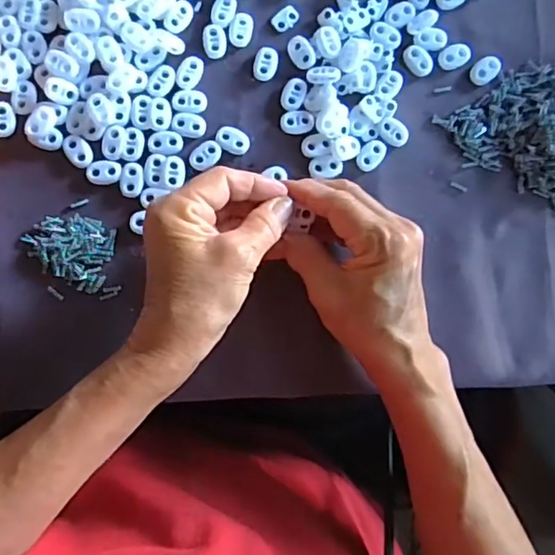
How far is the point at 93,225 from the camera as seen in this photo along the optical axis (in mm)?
357

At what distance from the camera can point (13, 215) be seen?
35.4 cm

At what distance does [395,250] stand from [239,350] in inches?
5.03

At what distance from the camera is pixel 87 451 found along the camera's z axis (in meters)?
0.29

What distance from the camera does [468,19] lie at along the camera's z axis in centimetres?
39.3

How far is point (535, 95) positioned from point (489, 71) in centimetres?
3.5

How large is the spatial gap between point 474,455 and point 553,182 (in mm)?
192

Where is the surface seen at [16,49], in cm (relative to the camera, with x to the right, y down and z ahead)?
(-17.0, -14.9, 35.4)

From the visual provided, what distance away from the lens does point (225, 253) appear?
11.19 inches

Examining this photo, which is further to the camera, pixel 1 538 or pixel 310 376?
pixel 310 376

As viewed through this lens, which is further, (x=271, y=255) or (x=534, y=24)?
(x=534, y=24)

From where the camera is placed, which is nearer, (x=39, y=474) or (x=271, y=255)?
(x=39, y=474)

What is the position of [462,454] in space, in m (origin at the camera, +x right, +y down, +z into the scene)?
(0.101, 0.096, 0.324)

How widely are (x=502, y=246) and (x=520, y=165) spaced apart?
0.06 meters

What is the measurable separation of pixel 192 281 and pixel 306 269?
0.251 feet

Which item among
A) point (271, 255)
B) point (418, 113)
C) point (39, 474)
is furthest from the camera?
point (418, 113)

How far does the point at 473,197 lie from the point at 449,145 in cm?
4.0

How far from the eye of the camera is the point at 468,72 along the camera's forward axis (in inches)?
15.37

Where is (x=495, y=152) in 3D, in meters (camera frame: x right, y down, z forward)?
(0.149, -0.087, 0.389)

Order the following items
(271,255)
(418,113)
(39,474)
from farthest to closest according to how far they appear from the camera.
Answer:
1. (418,113)
2. (271,255)
3. (39,474)

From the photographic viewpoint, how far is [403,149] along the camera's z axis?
38.2 cm

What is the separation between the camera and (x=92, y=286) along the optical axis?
1.173ft

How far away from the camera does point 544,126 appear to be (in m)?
0.38
